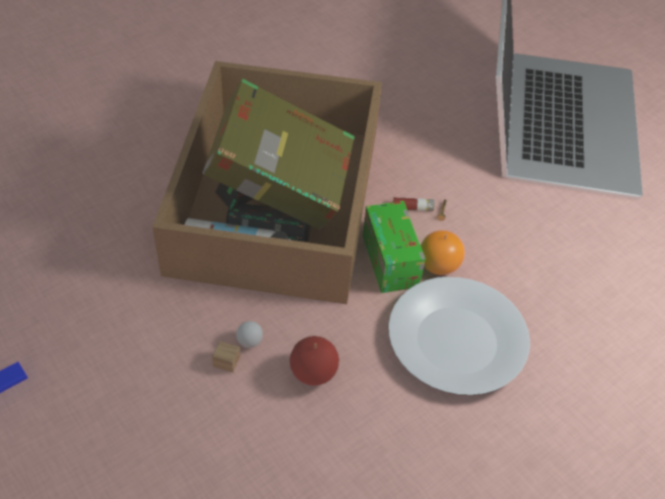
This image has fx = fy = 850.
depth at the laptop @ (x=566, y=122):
1.61 metres.
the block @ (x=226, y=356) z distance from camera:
1.22 metres.
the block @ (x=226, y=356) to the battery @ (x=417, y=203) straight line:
0.44 metres.
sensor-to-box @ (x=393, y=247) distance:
1.31 metres.
